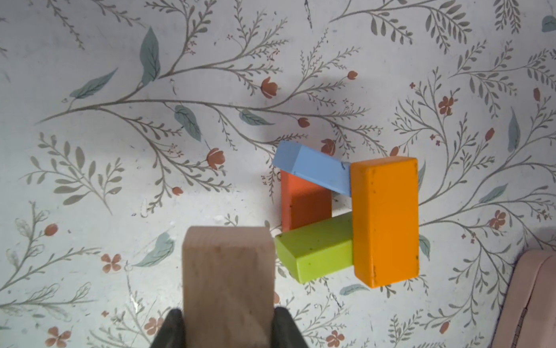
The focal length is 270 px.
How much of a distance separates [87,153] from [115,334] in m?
0.11

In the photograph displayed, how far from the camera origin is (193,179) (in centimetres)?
16.1

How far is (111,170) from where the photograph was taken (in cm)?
14.3

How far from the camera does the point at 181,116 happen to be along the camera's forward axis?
153 millimetres

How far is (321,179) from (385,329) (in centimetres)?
15.9

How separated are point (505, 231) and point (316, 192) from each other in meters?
0.19

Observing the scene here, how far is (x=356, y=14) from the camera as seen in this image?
0.18 meters

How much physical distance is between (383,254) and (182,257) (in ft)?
0.34

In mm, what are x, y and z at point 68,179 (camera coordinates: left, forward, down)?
(120, 135, 3)

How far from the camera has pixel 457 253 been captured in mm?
249

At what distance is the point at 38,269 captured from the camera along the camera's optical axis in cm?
13.6

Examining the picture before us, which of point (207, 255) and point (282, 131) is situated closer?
point (207, 255)

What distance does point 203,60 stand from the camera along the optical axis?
0.15 meters

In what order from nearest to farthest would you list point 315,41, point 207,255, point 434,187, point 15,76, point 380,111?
point 207,255
point 15,76
point 315,41
point 380,111
point 434,187

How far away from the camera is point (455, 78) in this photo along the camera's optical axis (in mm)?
221

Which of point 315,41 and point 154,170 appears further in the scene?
point 315,41

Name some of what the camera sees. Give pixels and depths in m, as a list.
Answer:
- red block (304, 203): 0.175 m
- plain wood block (229, 264): 0.082 m
- orange block (385, 219): 0.142 m
- pink slab (548, 335): 0.249 m

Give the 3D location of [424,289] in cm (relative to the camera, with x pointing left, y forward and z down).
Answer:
(-11.5, 24.2, 8.7)
